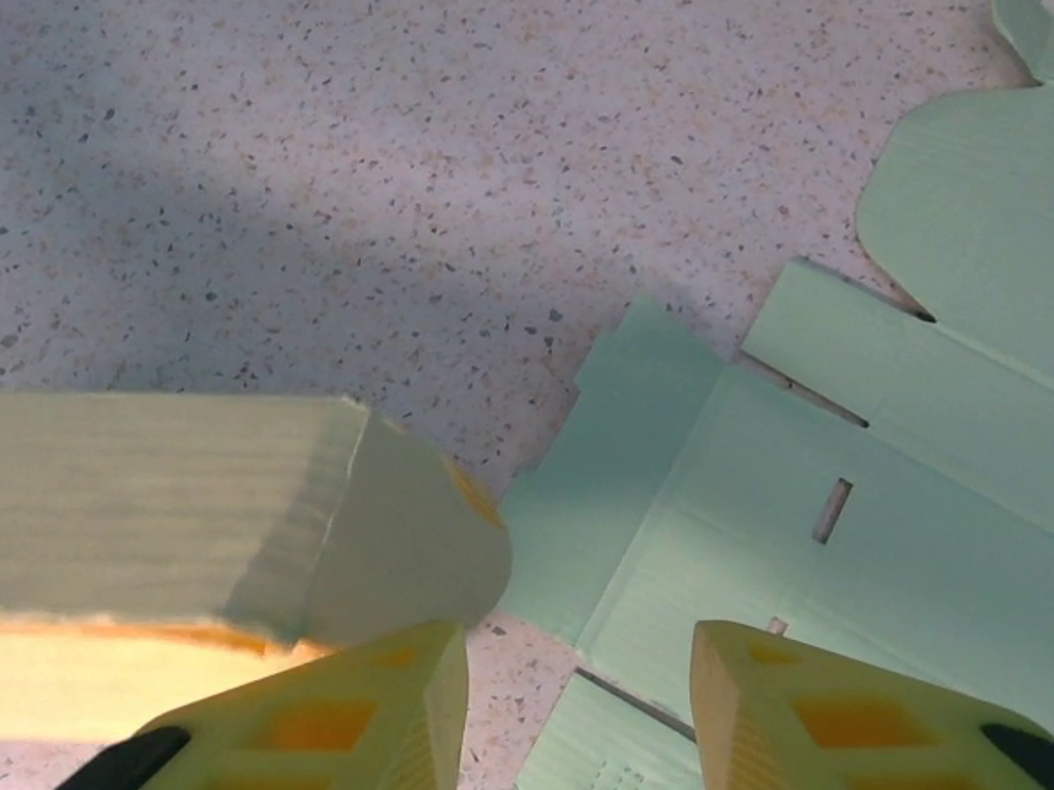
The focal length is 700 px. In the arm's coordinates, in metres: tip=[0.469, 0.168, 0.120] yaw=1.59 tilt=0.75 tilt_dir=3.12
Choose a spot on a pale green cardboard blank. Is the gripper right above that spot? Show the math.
Pale green cardboard blank: at (973, 568)
Spot straight below the gripper: (562, 629)
Offset right in the image ≈ 0.119 m
Offset up in the image ≈ 0.016 m
Image right, in the arm's axes = (cos(yaw), sin(yaw)) = (cos(1.59), sin(1.59)) = (-0.019, 1.000)
Image up, in the arm's axes = (-sin(yaw), cos(yaw)) = (-1.000, -0.019)
Move = offset right × image right + offset up × image up = 0.119 × (-0.019, 1.000) + 0.016 × (-1.000, -0.019) = (-0.018, 0.119) m
Goal = tip + move = (0.469, 0.168) + (-0.018, 0.119) = (0.451, 0.287) m
Length of the move = √((-0.018)² + 0.119²) = 0.120 m
Lined up (within 0.02 m)? 0.120 ≥ 0.02, so no
